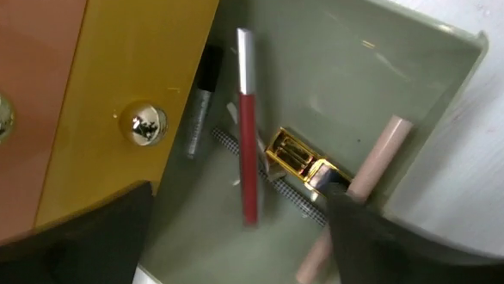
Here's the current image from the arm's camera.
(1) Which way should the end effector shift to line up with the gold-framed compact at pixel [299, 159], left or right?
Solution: Right.
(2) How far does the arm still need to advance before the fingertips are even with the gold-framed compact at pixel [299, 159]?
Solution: Approximately 6.3 centimetres.
